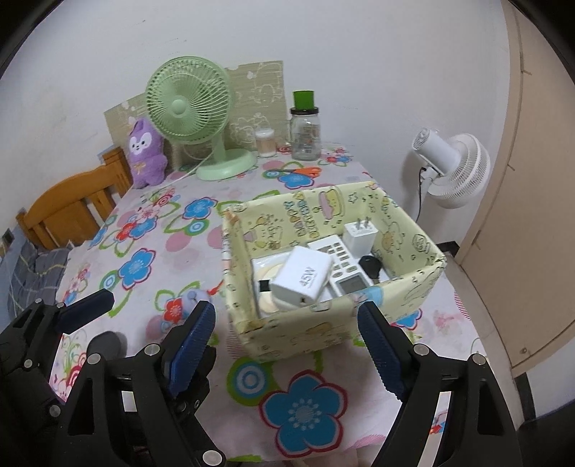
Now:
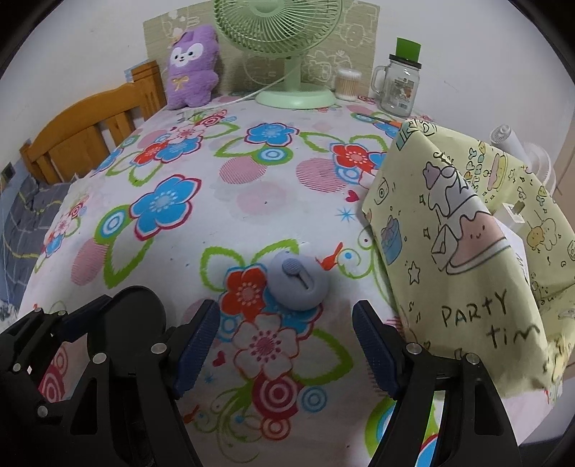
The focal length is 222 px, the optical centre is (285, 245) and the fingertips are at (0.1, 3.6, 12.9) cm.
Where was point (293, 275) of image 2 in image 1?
[192, 298]
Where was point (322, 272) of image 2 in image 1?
[206, 296]
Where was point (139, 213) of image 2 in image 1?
[123, 274]
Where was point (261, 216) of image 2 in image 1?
[184, 270]
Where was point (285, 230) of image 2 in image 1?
[195, 276]
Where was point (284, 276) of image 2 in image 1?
[187, 300]
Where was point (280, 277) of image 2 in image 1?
[186, 300]
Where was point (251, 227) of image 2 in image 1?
[178, 277]
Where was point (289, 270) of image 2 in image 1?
[190, 297]
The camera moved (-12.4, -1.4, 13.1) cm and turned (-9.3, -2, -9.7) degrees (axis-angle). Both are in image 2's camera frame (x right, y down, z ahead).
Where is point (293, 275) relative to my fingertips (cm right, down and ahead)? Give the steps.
In image 1: (192, 298)
Lens distortion: too large to triangulate
Depth by eye ~ 14.4 cm
Right of the camera = (x - centre x) * depth / focal length = (293 - 285) * 14.4 / 222 = 0.5 cm
Down from the camera = (y - centre y) * depth / focal length = (275 - 245) * 14.4 / 222 = 1.9 cm
From the fingertips = (right, down, depth) - fingertips = (0.5, 1.9, 14.4) - (0.1, 3.6, 12.9) = (0.4, -1.7, 1.5) cm
Would the fingertips close on that exact spot? no
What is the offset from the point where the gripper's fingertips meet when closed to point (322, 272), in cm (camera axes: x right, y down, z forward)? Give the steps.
In image 1: (206, 296)
Lens distortion: too large to triangulate
Depth by eye ~ 14.7 cm
Right of the camera = (x - centre x) * depth / focal length = (322 - 285) * 14.7 / 222 = 2.4 cm
Down from the camera = (y - centre y) * depth / focal length = (272 - 245) * 14.7 / 222 = 1.8 cm
From the fingertips = (right, down, depth) - fingertips = (2.4, 1.8, 14.7) - (0.1, 3.6, 12.9) = (2.3, -1.8, 1.8) cm
Would the fingertips close on that exact spot? no
